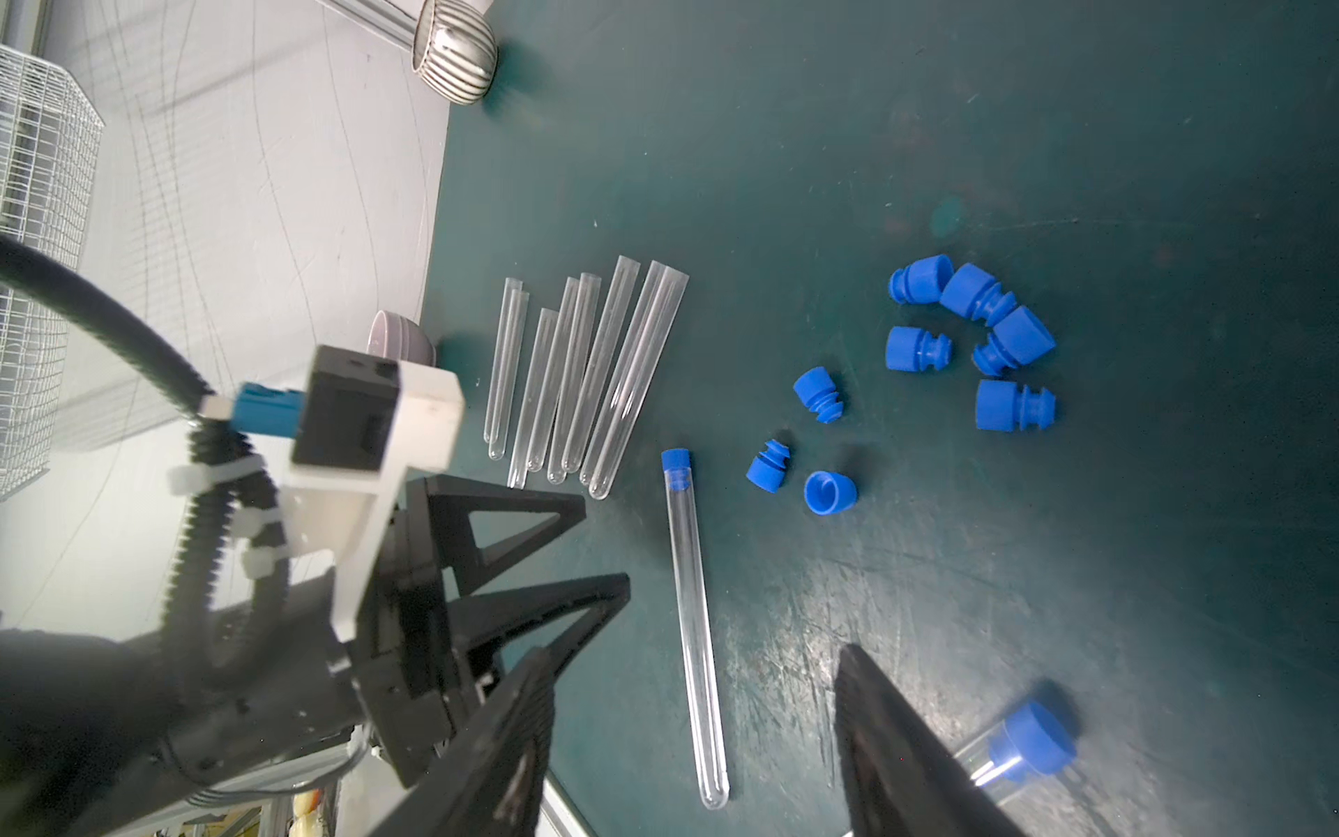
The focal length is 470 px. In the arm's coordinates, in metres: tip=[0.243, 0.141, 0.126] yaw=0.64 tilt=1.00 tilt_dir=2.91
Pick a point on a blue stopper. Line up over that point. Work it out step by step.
Blue stopper: pixel (830, 489)
Going straight down, the gripper lands at: (914, 610)
Gap right in the image ≈ -0.026 m
Gap up in the image ≈ 0.043 m
Image right, in the arm's axes = (cos(yaw), sin(yaw)) = (cos(0.64), sin(0.64)) = (0.802, 0.597)
Image up, in the arm's axes = (-sin(yaw), cos(yaw)) = (-0.597, 0.802)
Move = gap right × image right + gap up × image up = -0.026 × (0.802, 0.597) + 0.043 × (-0.597, 0.802) = (-0.047, 0.019) m
New position = tip + move = (0.243, 0.141) + (-0.047, 0.019) = (0.196, 0.160) m
Length of the move = √((-0.047)² + 0.019²) = 0.051 m
Lined up to begin with (within 0.02 m)? 0.051 ≥ 0.02, so no
